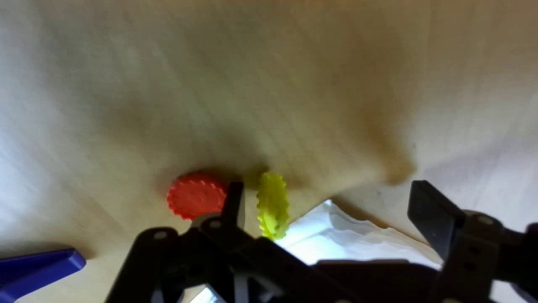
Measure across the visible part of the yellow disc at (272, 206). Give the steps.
Real span: about 1.6 cm
Edge pixels: (256, 206), (288, 206)
Span in the image = 288 - 256 = 32 px
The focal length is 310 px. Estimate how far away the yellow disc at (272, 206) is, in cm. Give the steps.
Depth = focal length * real span / span in the image = 310 * 1.6 / 32 = 15.5 cm
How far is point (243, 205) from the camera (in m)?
0.14
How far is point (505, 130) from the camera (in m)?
0.14
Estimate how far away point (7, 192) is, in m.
0.16
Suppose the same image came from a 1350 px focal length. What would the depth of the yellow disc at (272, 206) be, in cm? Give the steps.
Depth = focal length * real span / span in the image = 1350 * 1.6 / 32 = 67.5 cm
